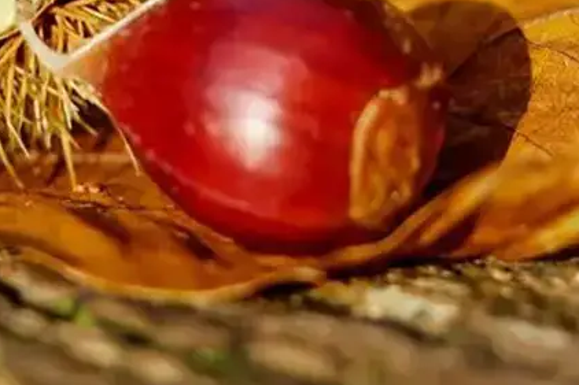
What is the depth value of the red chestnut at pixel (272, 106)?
18.3 centimetres
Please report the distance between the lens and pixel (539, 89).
20.2 centimetres
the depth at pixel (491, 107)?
20.2 centimetres
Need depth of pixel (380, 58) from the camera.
18.5 centimetres
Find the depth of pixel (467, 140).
19.9 centimetres
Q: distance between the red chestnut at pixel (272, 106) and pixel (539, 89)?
3.0 centimetres
